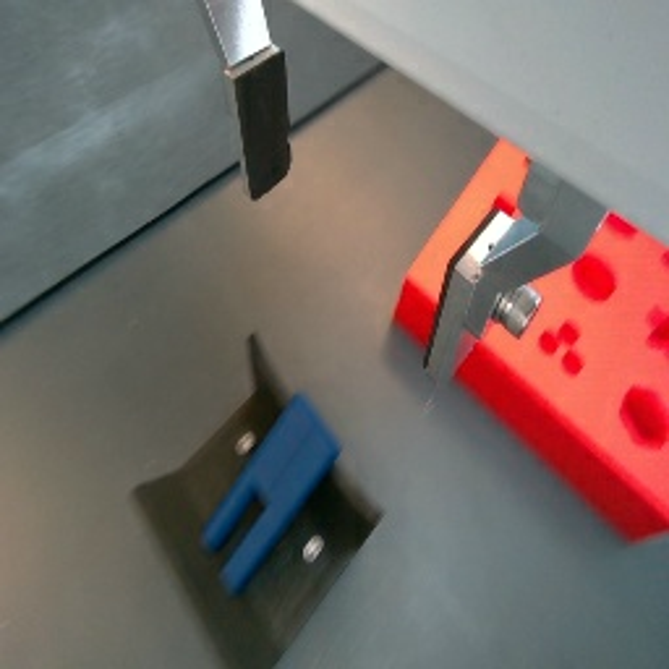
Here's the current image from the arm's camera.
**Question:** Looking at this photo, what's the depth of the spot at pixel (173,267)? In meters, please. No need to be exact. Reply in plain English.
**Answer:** The photo places the spot at pixel (173,267) at a depth of 0.37 meters.

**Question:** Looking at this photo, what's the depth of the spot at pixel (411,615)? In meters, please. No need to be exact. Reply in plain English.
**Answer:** The photo places the spot at pixel (411,615) at a depth of 0.28 meters.

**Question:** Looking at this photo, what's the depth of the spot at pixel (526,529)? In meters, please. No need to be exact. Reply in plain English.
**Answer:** The photo places the spot at pixel (526,529) at a depth of 0.31 meters.

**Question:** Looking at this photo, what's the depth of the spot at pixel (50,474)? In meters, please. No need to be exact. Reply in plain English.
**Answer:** The photo places the spot at pixel (50,474) at a depth of 0.29 meters.

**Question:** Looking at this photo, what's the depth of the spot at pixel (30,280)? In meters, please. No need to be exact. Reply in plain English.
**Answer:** The photo places the spot at pixel (30,280) at a depth of 0.34 meters.

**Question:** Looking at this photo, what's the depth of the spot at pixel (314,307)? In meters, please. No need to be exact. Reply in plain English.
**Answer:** The photo places the spot at pixel (314,307) at a depth of 0.37 meters.

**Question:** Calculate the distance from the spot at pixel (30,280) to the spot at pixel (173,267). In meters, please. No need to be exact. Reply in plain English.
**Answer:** The spot at pixel (30,280) and the spot at pixel (173,267) are 0.11 meters apart.

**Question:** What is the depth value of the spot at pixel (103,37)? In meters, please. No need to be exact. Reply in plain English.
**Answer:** The range from the camera to the spot at pixel (103,37) is 0.35 meters.

